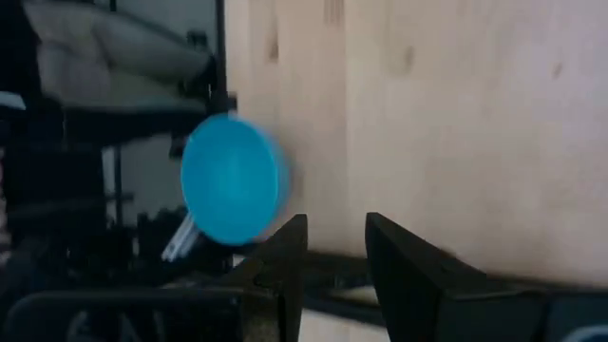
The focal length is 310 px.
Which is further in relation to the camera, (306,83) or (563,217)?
(306,83)

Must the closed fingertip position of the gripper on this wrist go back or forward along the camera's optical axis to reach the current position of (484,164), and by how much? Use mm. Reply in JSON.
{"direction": "forward", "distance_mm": 183}

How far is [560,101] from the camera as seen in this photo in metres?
0.26

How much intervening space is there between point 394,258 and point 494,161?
26.2 cm

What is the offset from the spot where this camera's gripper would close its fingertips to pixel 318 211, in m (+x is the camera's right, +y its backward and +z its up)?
(0.006, -0.274, -0.028)

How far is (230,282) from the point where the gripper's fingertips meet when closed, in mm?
55

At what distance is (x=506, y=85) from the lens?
0.919 feet

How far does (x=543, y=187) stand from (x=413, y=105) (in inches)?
5.45

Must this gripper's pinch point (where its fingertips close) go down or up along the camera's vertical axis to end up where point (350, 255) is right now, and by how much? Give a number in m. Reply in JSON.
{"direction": "down", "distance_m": 0.078}

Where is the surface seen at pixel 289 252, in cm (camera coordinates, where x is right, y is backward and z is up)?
(-0.4, -7.4, -1.9)

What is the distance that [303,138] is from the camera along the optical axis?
0.39m

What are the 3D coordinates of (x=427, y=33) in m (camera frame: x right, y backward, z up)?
(0.124, -0.311, 0.142)

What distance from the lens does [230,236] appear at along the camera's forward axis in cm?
36.4

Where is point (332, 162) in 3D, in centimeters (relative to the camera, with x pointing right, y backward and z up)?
(3.3, -37.1, 1.3)

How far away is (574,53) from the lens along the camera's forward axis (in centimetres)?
25.6

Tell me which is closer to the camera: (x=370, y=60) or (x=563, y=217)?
(x=563, y=217)

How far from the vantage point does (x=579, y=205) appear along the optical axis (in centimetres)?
25.9

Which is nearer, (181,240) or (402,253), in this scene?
(402,253)

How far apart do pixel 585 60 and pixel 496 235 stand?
16.4 cm

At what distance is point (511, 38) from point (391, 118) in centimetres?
12.6

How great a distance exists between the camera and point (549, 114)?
0.27 m

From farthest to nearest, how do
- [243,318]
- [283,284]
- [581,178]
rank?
1. [581,178]
2. [283,284]
3. [243,318]

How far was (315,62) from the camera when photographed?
37.5cm

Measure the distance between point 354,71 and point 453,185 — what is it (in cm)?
16.4

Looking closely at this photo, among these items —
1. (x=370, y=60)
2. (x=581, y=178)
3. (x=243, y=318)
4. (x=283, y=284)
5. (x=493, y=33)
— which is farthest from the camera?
(x=370, y=60)

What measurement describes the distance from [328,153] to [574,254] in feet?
0.82

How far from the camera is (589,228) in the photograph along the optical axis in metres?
0.26
